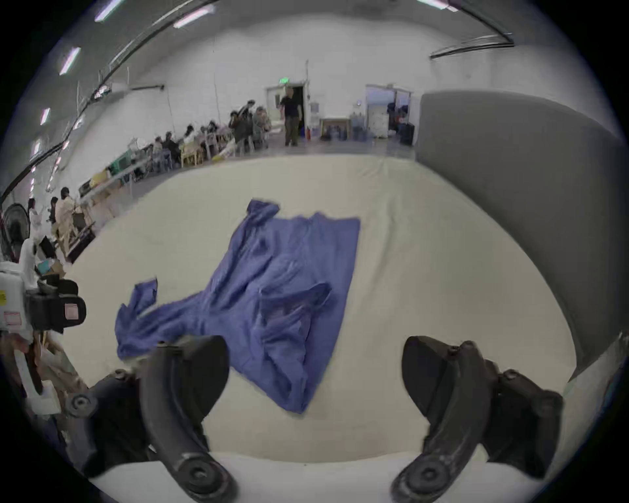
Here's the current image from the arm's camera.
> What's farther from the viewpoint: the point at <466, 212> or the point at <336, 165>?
The point at <336, 165>
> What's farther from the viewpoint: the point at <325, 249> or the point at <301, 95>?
The point at <301, 95>
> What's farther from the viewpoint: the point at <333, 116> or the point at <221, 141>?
The point at <333, 116>
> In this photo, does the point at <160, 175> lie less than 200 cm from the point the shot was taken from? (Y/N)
N
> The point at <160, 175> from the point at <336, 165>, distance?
660 cm
